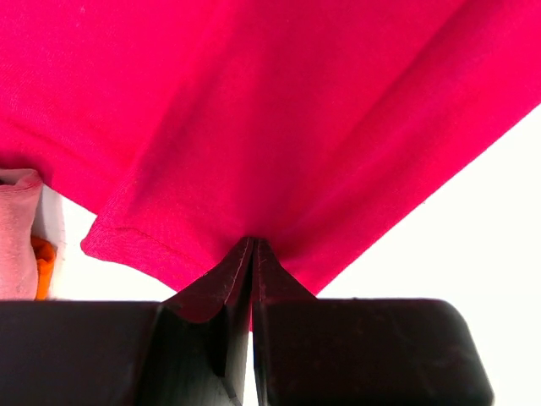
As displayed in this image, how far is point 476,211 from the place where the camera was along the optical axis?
0.415 feet

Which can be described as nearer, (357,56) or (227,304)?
(227,304)

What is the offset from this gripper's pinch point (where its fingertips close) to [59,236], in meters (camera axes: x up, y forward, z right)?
(0.003, 0.012, -0.097)

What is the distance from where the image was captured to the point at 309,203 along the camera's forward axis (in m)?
0.133

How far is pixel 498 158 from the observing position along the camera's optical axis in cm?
11.3

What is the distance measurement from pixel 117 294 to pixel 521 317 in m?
0.210

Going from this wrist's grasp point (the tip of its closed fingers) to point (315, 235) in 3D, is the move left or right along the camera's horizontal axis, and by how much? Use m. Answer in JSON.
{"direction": "right", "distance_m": 0.026}

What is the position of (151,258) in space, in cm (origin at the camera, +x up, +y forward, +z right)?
(-2.4, 15.6, -5.5)

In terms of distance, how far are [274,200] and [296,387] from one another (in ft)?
0.349

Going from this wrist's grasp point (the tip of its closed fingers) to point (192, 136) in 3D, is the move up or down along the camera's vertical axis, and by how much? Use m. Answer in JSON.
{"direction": "up", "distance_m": 0.044}

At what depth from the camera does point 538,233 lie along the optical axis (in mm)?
129

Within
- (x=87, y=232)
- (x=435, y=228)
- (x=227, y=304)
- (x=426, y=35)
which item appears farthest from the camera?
(x=87, y=232)

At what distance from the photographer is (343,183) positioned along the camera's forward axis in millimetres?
126

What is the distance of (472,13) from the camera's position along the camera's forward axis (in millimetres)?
95

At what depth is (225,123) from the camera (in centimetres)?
12.0

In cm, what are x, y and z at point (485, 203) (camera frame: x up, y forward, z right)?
(0.2, 12.4, 8.3)

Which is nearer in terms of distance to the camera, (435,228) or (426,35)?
(426,35)

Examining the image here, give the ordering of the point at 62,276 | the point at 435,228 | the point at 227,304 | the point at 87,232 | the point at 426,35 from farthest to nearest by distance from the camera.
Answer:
the point at 62,276, the point at 87,232, the point at 435,228, the point at 426,35, the point at 227,304

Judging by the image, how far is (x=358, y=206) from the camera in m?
0.130

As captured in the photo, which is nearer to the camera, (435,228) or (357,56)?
(357,56)

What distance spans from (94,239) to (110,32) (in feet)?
0.298

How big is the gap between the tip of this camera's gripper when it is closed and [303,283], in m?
0.029

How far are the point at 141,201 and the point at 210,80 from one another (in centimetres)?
5.9

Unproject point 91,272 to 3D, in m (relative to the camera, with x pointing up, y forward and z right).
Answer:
(-0.035, 0.177, -0.095)

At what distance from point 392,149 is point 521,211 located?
57mm

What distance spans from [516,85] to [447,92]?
19 millimetres

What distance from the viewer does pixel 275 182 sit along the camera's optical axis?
0.426 ft
